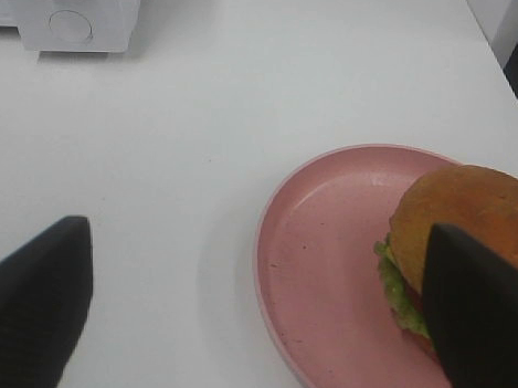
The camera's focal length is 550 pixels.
Question: Suppose this photo were printed on window glass so it reads correctly from indoors. Seen from indoors, is the burger to the right or left of the button @ column 69, row 24?
Answer: right

Question: If the button @ column 69, row 24 were turned to face away from the burger, which way would it face in the image, left or right?
Answer: left

Question: Suppose a depth sensor's output is colored so far things are bright and near things are dark. Which of the burger or the button @ column 69, row 24 shows up brighter?
Answer: the button

Question: If depth is the z coordinate along the optical axis, pointing away from the lens, is the depth of the burger higher than that of the button @ column 69, row 24?
Answer: no

